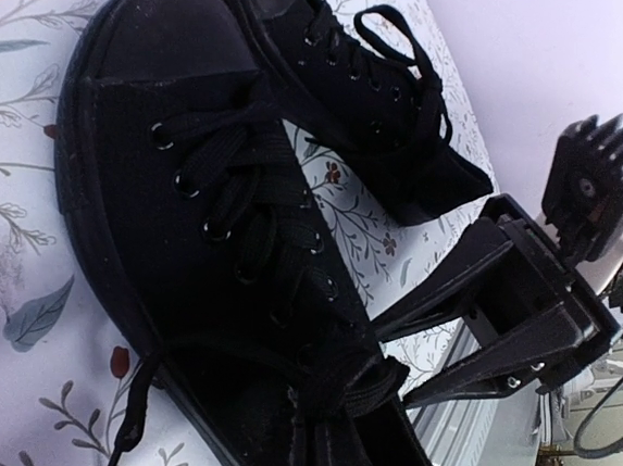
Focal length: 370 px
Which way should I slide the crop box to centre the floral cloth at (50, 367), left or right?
left
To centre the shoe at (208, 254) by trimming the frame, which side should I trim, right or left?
right
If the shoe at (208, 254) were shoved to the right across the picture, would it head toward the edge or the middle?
the middle
